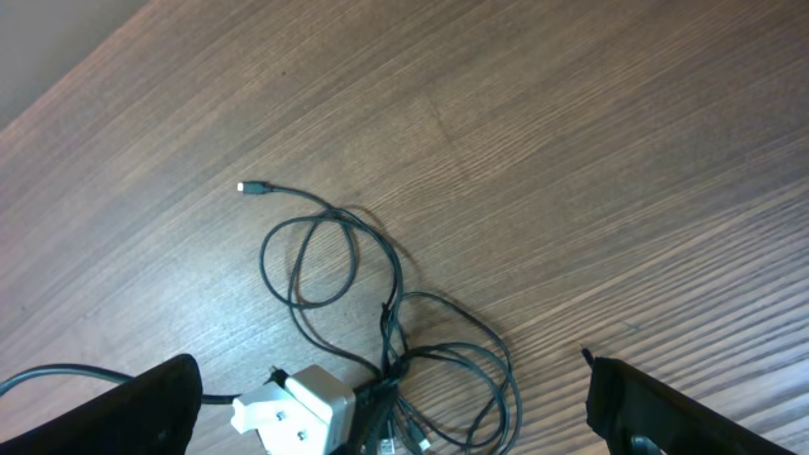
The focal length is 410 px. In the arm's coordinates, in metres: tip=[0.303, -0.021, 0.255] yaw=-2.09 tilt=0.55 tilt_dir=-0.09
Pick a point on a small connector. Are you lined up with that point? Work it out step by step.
Small connector: at (248, 187)
Where the gripper would land: (477, 289)
Error right in the image ≈ -0.226 m
Error up in the image ≈ 0.095 m
Image right, in the arm's axes = (cos(yaw), sin(yaw)) = (cos(-2.09), sin(-2.09)) = (-0.496, -0.868)
Image up, in the arm's axes = (-sin(yaw), cos(yaw)) = (0.868, -0.496)
Move = error right × image right + error up × image up = -0.226 × (-0.496, -0.868) + 0.095 × (0.868, -0.496) = (0.195, 0.149) m
Goal = tip + move = (0.303, -0.021) + (0.195, 0.149) = (0.498, 0.128) m
Length of the move = √(0.195² + 0.149²) = 0.245 m
Lined up (within 0.02 m)? 0.245 ≥ 0.02, so no
